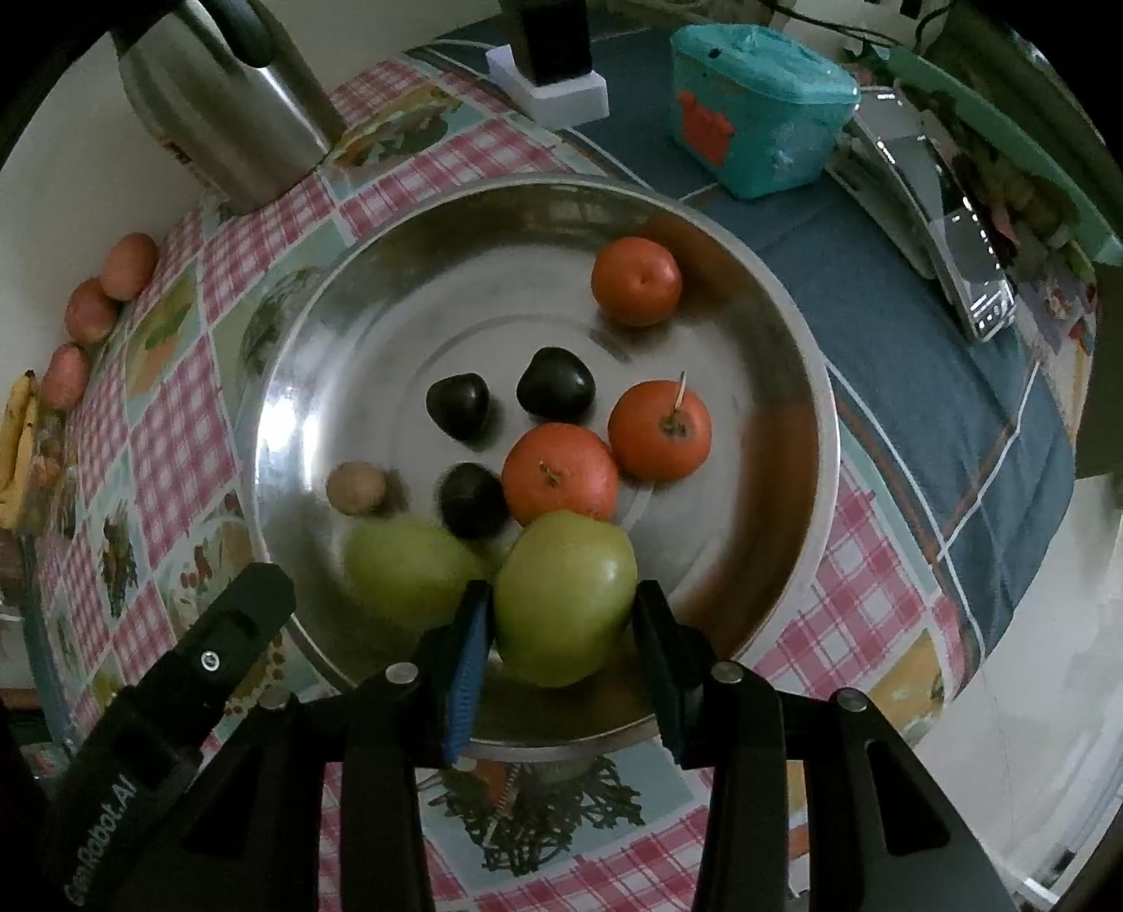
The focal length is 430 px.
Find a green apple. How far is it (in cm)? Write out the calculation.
Position in the image: (567, 577)
Edge pixels: (495, 581), (627, 619)
Size in pixels = √((627 - 495)² + (619 - 581)²) = 137 px
True size ≈ 3.5 cm
Depth = focal length · true size / size in pixels = 430 · 3.5 / 137 = 11.0 cm
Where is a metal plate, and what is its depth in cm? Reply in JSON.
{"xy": [477, 280], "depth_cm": 18.6}
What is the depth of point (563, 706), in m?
0.137
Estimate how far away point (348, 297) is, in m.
0.172
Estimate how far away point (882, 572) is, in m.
0.142
